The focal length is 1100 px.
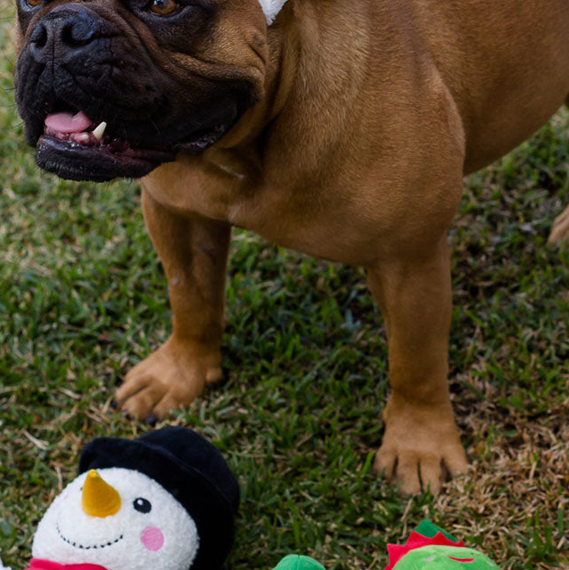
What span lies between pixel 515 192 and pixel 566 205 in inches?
7.3

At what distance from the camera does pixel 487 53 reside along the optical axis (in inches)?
110

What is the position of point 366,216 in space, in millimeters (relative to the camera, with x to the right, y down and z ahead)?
(189, -157, 2533)

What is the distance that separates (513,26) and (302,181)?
0.75 m

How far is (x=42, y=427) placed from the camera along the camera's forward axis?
125 inches

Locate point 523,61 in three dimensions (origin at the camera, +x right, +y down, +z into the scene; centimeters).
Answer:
(61, -58, 288)

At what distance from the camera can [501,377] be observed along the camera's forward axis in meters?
3.29

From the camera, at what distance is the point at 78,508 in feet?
7.96

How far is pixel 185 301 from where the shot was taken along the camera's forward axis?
10.2 ft

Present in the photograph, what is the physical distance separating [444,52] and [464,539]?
4.05 ft

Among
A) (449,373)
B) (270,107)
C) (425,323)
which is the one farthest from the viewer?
(449,373)

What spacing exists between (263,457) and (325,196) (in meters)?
0.90

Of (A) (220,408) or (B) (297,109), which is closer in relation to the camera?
(B) (297,109)

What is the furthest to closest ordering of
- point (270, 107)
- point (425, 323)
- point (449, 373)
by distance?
point (449, 373)
point (425, 323)
point (270, 107)

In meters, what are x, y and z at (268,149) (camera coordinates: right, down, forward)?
(-0.04, -0.30, 2.47)

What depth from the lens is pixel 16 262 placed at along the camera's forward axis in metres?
3.67

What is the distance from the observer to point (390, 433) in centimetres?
305

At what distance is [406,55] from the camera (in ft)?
8.35

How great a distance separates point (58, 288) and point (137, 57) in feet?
5.31

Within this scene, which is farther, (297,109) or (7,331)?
(7,331)

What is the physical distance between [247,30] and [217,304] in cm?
116

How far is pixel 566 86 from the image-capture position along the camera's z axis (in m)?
3.08
